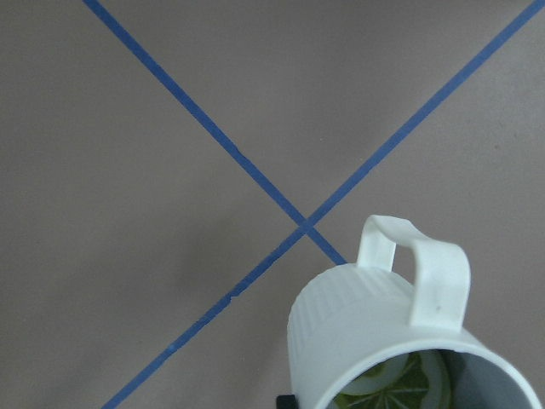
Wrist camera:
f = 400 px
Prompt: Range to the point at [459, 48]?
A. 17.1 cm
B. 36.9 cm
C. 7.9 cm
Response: B.

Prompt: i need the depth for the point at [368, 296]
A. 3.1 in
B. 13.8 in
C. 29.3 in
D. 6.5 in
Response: D.

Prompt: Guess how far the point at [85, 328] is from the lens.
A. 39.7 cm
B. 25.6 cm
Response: A.

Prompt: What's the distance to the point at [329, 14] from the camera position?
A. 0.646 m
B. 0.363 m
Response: B.

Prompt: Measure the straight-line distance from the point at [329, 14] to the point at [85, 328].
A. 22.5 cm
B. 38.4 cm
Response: B.

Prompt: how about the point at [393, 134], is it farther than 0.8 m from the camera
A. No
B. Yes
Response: A.

